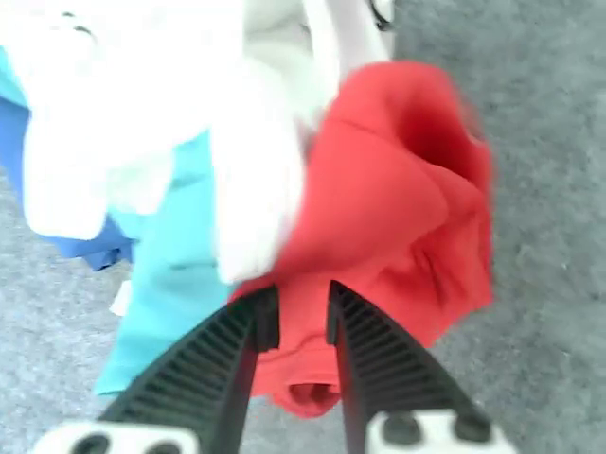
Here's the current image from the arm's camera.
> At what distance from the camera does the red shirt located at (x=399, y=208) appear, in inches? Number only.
4.8
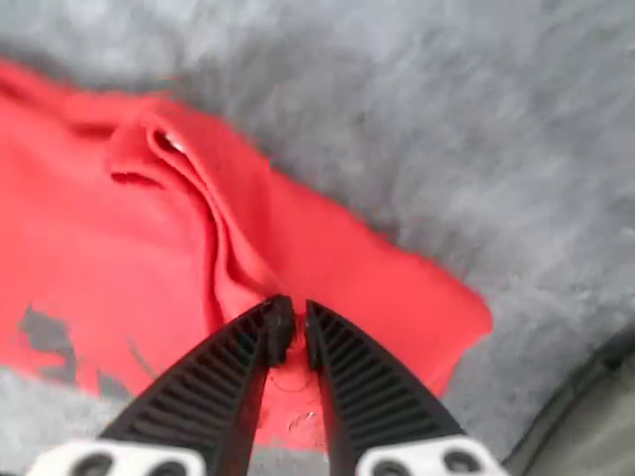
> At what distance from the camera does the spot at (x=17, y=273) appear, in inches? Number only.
7.0
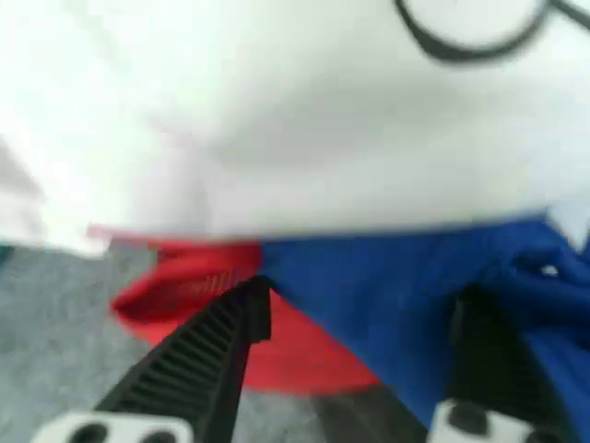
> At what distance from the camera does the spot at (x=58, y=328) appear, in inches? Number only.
6.4
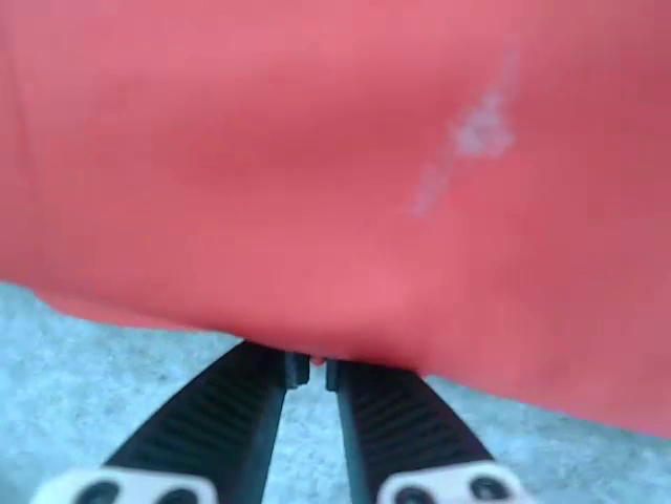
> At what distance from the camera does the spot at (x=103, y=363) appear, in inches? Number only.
5.3
